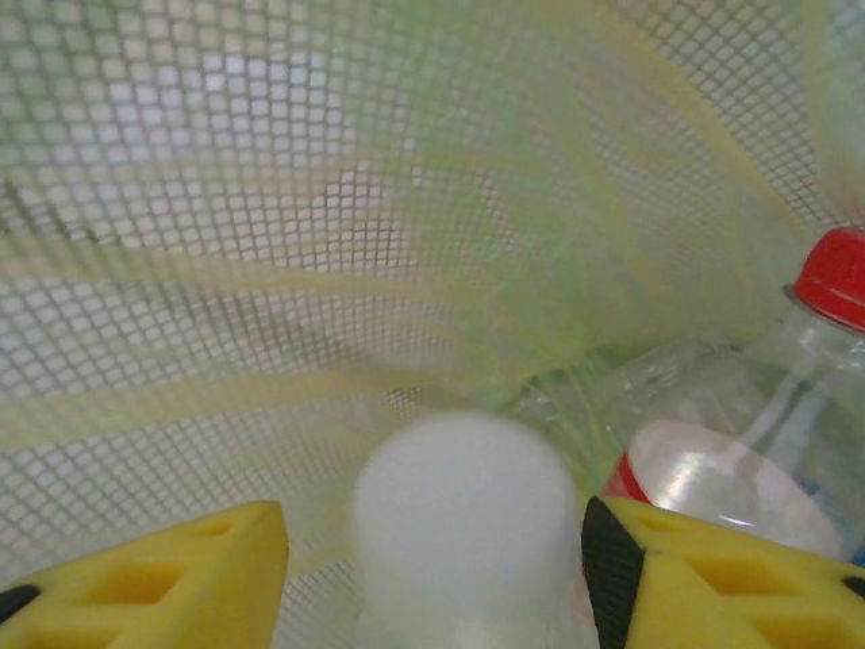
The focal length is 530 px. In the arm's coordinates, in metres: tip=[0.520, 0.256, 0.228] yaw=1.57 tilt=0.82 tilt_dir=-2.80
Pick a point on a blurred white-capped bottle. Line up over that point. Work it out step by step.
Blurred white-capped bottle: at (460, 521)
Going straight down, the gripper lands at: (434, 526)
Error right in the image: about 0.006 m
Error up in the image: about 0.001 m
Image right, in the arm's axes = (cos(yaw), sin(yaw)) = (cos(1.57), sin(1.57)) = (0.001, 1.000)
Image up, in the arm's axes = (-sin(yaw), cos(yaw)) = (-1.000, 0.001)
Move = error right * image right + error up * image up = 0.006 * (0.001, 1.000) + 0.001 * (-1.000, 0.001) = (-0.001, 0.006) m
New position = tip + move = (0.520, 0.256) + (-0.001, 0.006) = (0.519, 0.262) m
Length of the move = sqrt((-0.001)^2 + 0.006^2) = 0.006 m
Already lined up (within 0.02 m)? 0.006 < 0.02, so yes
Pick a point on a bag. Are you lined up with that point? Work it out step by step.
Bag: at (270, 203)
Going straight down, the gripper lands at: (434, 526)
Error right in the image: about -0.024 m
Error up in the image: about 0.057 m
Image right, in the arm's axes = (cos(yaw), sin(yaw)) = (cos(1.57), sin(1.57)) = (0.001, 1.000)
Image up, in the arm's axes = (-sin(yaw), cos(yaw)) = (-1.000, 0.001)
Move = error right * image right + error up * image up = -0.024 * (0.001, 1.000) + 0.057 * (-1.000, 0.001) = (-0.057, -0.024) m
New position = tip + move = (0.520, 0.256) + (-0.057, -0.024) = (0.463, 0.232) m
Length of the move = sqrt((-0.057)^2 + (-0.024)^2) = 0.062 m
Lined up (within 0.02 m)? 0.062 >= 0.02, so no
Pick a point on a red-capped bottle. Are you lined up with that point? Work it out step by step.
Red-capped bottle: at (757, 446)
Going straight down, the gripper lands at: (434, 526)
Error right in the image: about 0.066 m
Error up in the image: about 0.017 m
Image right, in the arm's axes = (cos(yaw), sin(yaw)) = (cos(1.57), sin(1.57)) = (0.001, 1.000)
Image up, in the arm's axes = (-sin(yaw), cos(yaw)) = (-1.000, 0.001)
Move = error right * image right + error up * image up = 0.066 * (0.001, 1.000) + 0.017 * (-1.000, 0.001) = (-0.017, 0.066) m
New position = tip + move = (0.520, 0.256) + (-0.017, 0.066) = (0.503, 0.322) m
Length of the move = sqrt((-0.017)^2 + 0.066^2) = 0.068 m
Lined up (within 0.02 m)? 0.068 >= 0.02, so no
